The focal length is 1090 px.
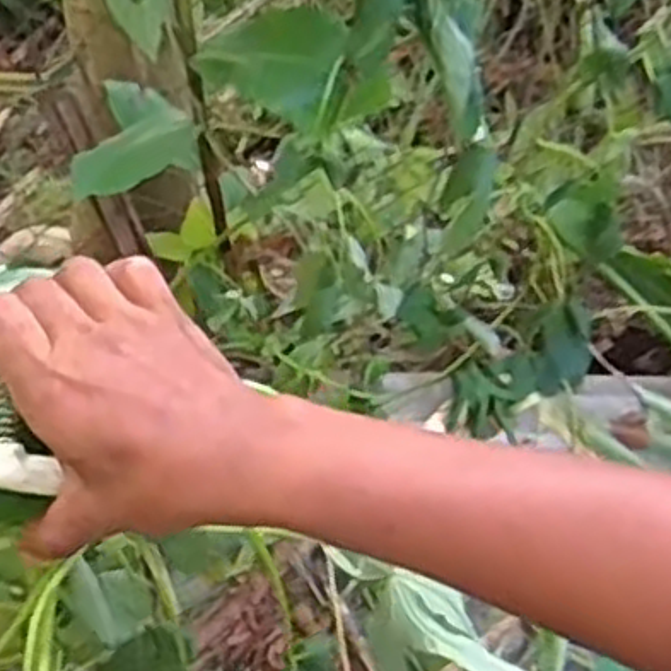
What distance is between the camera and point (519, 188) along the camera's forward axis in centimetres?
124.8

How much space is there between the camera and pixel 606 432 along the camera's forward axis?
1.265 metres

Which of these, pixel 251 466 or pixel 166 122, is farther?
pixel 166 122

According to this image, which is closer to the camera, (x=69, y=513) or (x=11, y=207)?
(x=69, y=513)

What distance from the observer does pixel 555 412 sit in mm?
1287

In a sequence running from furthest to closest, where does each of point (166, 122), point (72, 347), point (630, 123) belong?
1. point (630, 123)
2. point (166, 122)
3. point (72, 347)

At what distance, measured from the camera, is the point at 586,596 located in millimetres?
351

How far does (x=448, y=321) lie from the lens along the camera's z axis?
131.4cm

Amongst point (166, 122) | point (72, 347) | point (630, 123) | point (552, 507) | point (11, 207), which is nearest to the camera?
point (552, 507)

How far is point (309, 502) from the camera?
372 mm

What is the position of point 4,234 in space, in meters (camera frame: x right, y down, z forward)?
(-0.628, -0.189, 2.072)

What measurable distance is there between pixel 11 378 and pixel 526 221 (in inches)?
37.31

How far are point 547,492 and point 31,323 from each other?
19.6 centimetres

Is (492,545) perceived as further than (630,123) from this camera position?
No

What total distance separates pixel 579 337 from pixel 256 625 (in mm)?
510

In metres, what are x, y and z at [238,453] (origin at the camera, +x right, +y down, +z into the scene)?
(-0.034, 0.042, 0.381)

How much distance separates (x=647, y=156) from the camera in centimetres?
217.7

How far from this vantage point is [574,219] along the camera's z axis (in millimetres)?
1244

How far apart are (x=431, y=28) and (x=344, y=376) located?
0.530 metres

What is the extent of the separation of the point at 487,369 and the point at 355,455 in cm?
94.1

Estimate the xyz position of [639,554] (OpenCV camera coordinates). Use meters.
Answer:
(0.096, 0.069, 0.343)

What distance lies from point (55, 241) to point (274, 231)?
0.805m

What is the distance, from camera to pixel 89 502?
402 mm
